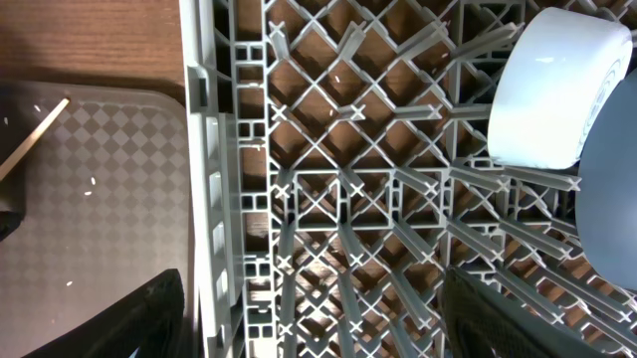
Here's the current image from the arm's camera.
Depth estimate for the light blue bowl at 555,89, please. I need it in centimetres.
20.0
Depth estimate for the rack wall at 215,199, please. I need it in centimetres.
24.2
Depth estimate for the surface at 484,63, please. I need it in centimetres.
29.4
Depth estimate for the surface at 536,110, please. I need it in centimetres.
20.7
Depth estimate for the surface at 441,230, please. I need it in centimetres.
31.7
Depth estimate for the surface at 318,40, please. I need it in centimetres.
29.7
